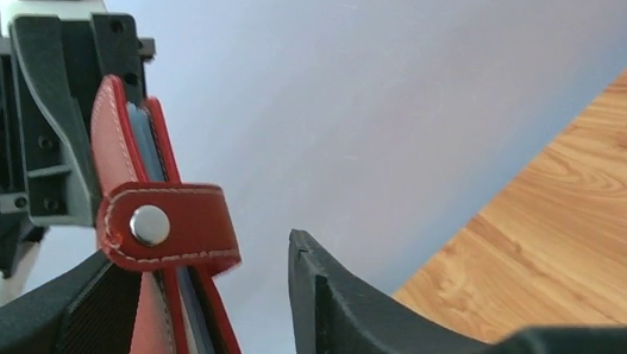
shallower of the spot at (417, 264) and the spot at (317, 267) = The spot at (317, 267).
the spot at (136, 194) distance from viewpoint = 11.5 centimeters.
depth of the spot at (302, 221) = 74.1 centimeters.
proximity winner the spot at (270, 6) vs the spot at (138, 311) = The spot at (138, 311).
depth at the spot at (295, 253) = 12.8 centimeters.
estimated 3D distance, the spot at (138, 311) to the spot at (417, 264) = 69.3 centimeters.
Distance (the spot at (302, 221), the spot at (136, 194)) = 62.9 centimeters.
